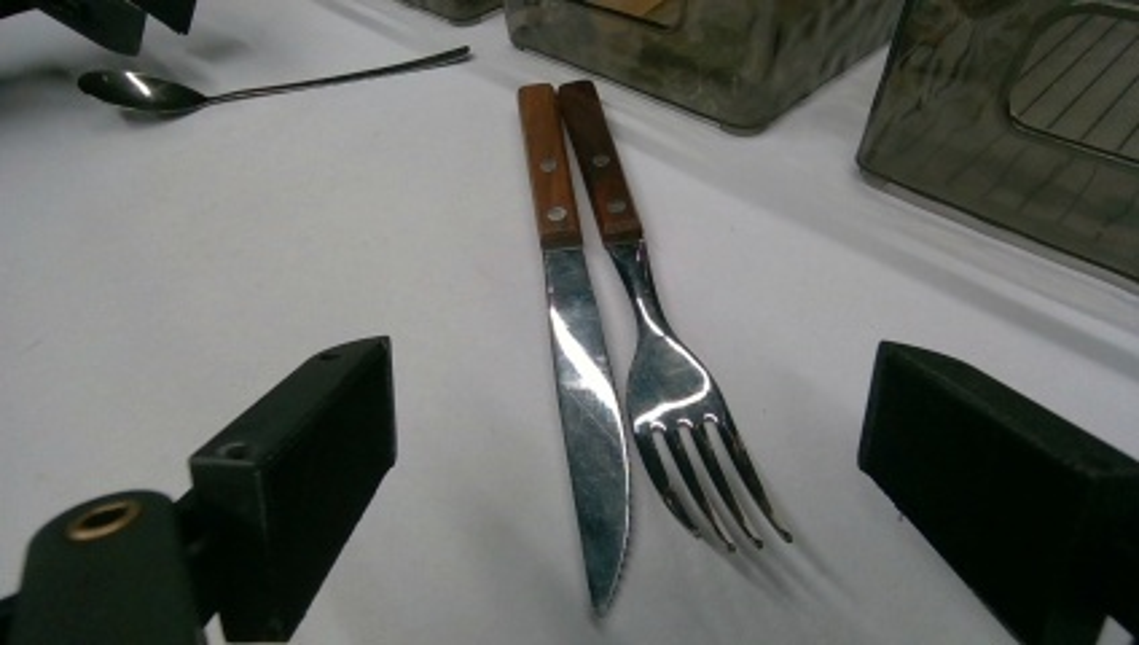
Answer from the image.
Question: how wide would u say the wooden-handled knife at (x=584, y=391) is
Answer: 1.4 cm

Question: Looking at this photo, what's the depth of the wooden-handled knife at (x=584, y=391)?
Answer: 14.9 cm

